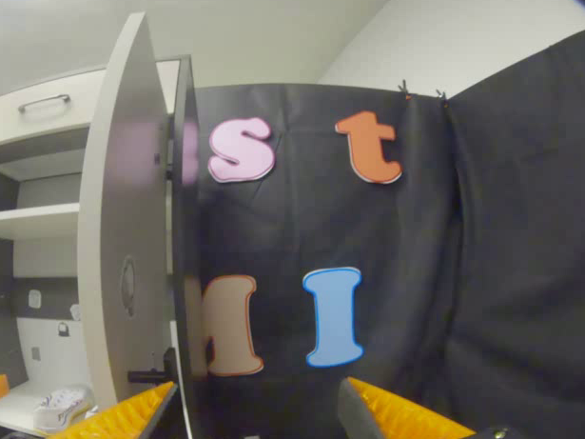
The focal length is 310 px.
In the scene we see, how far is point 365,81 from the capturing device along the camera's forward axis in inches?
69.62

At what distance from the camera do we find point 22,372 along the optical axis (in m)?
0.450

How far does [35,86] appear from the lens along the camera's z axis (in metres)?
0.384

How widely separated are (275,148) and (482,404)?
0.958 meters

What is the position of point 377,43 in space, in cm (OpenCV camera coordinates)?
(56.7, -129.0, 161.2)

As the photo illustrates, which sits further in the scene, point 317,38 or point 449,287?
point 317,38

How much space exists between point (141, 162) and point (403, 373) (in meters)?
0.791

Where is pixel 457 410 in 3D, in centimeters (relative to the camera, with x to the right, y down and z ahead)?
(48.2, 56.4, 59.9)

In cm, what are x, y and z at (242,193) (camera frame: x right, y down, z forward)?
(-12.5, -7.5, 76.3)

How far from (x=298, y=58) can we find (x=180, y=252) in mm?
2379

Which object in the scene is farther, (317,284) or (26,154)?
(317,284)

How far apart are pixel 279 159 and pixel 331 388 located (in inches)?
27.15

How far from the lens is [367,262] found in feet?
2.406

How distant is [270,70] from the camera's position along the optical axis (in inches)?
90.51

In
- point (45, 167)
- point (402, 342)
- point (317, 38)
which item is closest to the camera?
point (45, 167)

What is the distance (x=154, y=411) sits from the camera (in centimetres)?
9.6

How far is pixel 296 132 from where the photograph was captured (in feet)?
2.771

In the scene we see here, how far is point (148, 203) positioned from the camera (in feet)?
0.954

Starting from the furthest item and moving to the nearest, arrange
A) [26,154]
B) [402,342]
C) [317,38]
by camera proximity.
[317,38], [402,342], [26,154]

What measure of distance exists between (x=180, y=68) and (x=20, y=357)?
2.784 feet

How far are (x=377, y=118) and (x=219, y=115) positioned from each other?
18.88 inches

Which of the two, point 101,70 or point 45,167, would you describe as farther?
point 45,167

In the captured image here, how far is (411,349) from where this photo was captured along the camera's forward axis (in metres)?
0.678
